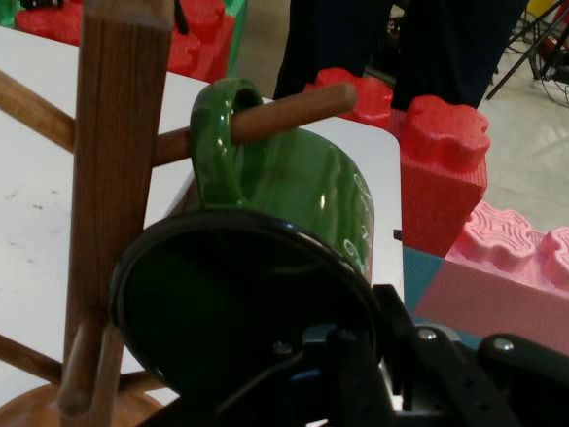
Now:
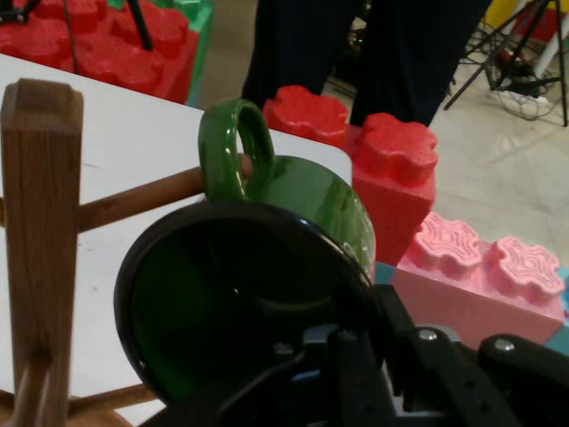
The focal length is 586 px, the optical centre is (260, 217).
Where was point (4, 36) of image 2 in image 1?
[38, 21]
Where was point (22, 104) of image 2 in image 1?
moved
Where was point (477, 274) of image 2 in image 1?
[530, 266]
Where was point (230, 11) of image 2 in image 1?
[263, 3]
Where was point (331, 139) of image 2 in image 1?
[375, 122]
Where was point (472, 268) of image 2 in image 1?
[525, 260]
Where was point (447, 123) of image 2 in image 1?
[491, 112]
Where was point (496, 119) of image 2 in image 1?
[541, 109]
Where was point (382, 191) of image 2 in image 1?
[430, 176]
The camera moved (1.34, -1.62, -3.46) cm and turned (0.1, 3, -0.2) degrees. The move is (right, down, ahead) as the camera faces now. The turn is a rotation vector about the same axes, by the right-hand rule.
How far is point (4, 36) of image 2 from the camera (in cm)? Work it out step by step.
Match in image 1: (38, 21)
Lens distortion: small
With the camera's turn undone = (38, 21) rotated by (-0.1, -3, 0.2) degrees = (3, 17)
Disparity in y = 17 − 36 = -19 px
Pixels from centre = 17 − 217 = -200 px
Depth = (focal length × move down − pixels from centre × move ahead) / disparity = (586 × (-1.62) − (-200) × (-3.46)) / (-19) = (-949.32 − 692) / (-19) = -1641.32 / (-19) = 86.4 cm
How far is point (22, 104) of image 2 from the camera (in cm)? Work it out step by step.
Match in image 1: it moved, so can't triangulate
Estimated depth ≈ 17.5 cm
